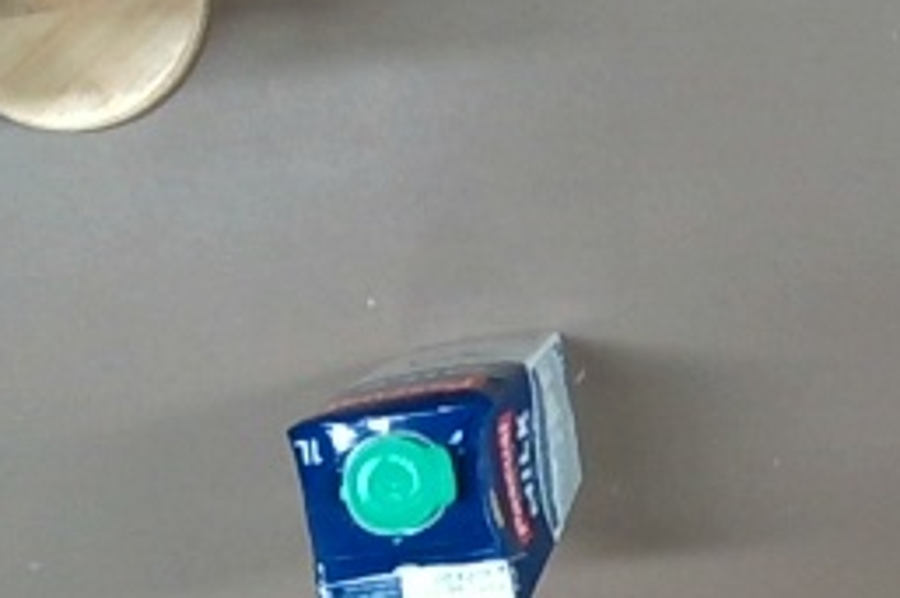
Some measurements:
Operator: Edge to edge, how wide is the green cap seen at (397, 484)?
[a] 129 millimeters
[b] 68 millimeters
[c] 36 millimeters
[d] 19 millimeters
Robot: c
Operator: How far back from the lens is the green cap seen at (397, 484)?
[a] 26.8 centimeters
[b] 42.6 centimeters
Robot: b
